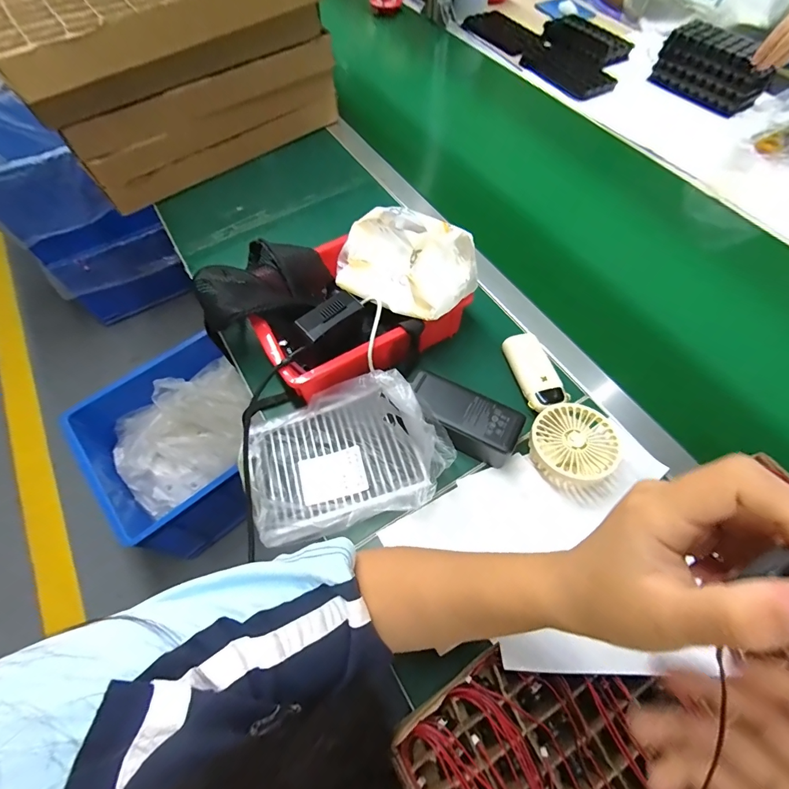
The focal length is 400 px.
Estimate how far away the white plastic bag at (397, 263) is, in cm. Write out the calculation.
Edges: (347, 236), (474, 291)
Actual size ≈ 15.9 cm
Size in the image = √((474 − 347)² + (291 − 236)²) = 138 px
Distance from the camera = focal length × actual size / size in the image = 400 × 15.9 / 138 = 46.1 cm
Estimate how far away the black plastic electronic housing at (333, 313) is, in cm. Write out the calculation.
Edges: (302, 332), (353, 297)
Actual size ≈ 6.7 cm
Size in the image = √((353 − 302)² + (332 − 297)²) = 62 px
Distance from the camera = focal length × actual size / size in the image = 400 × 6.7 / 62 = 43.2 cm
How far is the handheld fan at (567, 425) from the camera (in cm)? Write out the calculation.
Edges: (502, 342), (615, 470)
Actual size ≈ 19.4 cm
Size in the image = √((615 − 502)² + (470 − 342)²) = 171 px
Distance from the camera = focal length × actual size / size in the image = 400 × 19.4 / 171 = 45.4 cm
